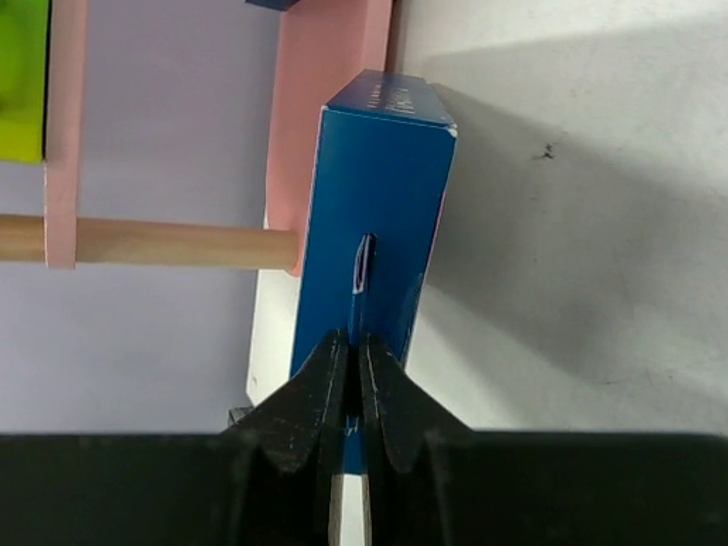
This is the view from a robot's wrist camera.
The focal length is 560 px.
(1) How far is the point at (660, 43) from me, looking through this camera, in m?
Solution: 0.187 m
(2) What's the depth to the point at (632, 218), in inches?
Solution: 7.7 in
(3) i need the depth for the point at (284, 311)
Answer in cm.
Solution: 52.0 cm
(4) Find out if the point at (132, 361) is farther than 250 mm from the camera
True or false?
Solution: true
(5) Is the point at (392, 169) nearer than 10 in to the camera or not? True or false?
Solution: true
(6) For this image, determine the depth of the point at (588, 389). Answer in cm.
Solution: 20.9 cm
